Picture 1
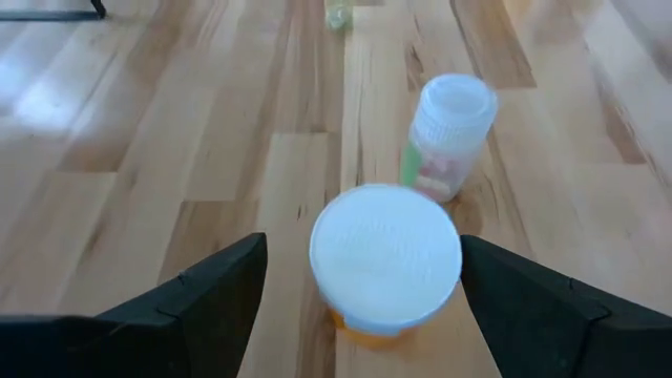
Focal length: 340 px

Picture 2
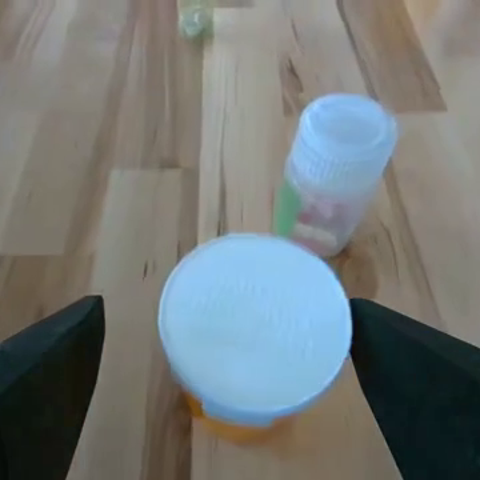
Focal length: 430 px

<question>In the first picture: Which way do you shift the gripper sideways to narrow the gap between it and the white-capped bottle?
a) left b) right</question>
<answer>b</answer>
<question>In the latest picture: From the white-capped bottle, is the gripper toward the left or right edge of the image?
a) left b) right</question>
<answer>a</answer>
